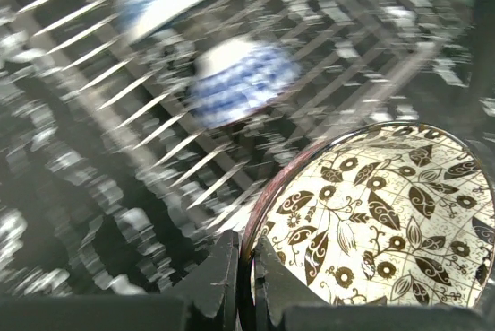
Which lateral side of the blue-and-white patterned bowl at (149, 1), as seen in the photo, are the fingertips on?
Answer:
right
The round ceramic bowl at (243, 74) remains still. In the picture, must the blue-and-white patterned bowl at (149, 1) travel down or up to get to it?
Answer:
down
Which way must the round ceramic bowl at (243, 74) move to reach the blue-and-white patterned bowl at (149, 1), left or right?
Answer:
left
